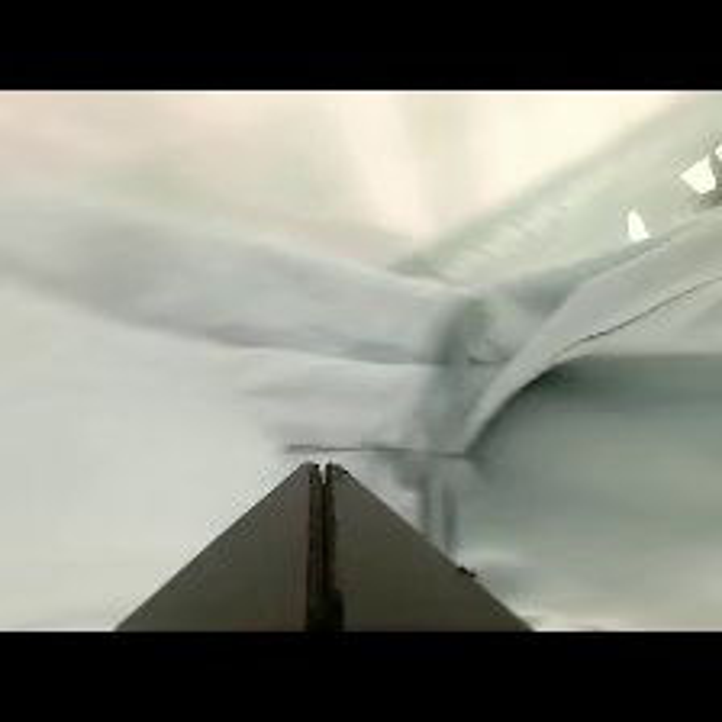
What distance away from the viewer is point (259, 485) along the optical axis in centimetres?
34.0

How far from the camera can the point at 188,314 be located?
0.300 m

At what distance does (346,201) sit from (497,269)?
0.116 meters

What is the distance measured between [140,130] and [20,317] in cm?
7.7

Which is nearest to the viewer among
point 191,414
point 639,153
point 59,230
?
point 59,230

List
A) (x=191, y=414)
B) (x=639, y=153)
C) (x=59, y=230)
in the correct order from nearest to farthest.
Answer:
(x=59, y=230) < (x=191, y=414) < (x=639, y=153)

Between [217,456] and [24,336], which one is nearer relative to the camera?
[24,336]

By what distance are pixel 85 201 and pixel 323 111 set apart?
110 mm

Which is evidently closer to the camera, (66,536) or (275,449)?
(66,536)

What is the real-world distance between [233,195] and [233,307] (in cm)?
4.5

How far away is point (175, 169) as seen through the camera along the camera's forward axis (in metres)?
0.283

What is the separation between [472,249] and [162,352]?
0.181 metres

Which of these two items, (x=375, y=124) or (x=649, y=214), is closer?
(x=375, y=124)

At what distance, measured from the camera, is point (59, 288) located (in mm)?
266

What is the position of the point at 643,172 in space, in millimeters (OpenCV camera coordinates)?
(197, -129, 496)

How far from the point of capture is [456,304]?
1.318 ft

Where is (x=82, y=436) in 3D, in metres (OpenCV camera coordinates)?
(-0.093, 0.023, 0.283)

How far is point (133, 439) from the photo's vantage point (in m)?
0.297

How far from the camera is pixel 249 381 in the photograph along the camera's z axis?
326 mm

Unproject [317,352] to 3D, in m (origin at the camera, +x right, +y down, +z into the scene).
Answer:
(-0.008, -0.009, 0.347)

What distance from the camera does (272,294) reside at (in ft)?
1.063

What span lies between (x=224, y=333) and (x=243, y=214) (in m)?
0.048

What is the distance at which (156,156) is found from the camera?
0.277 m
